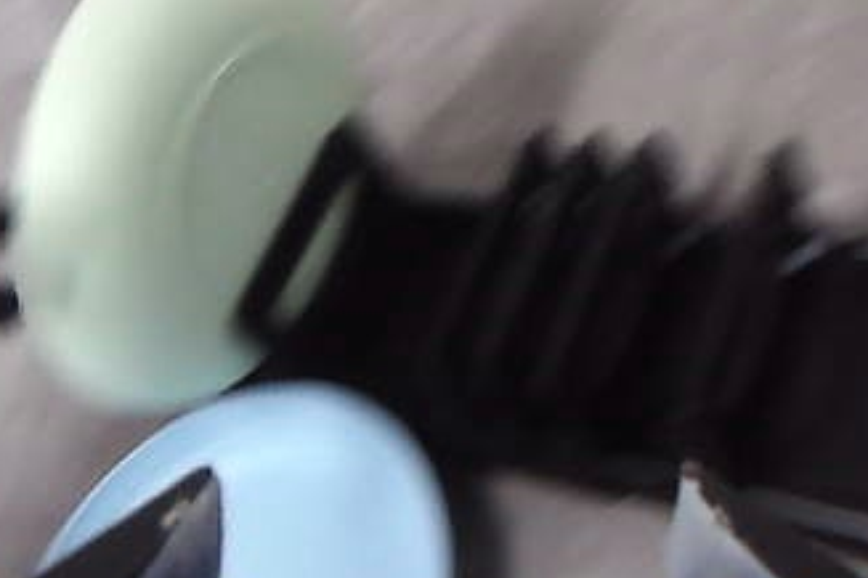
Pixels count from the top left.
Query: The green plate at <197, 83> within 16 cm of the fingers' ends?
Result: No
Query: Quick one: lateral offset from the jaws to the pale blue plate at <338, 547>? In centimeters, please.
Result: 4.4 to the left
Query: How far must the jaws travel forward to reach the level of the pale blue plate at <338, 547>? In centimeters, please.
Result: 28.8
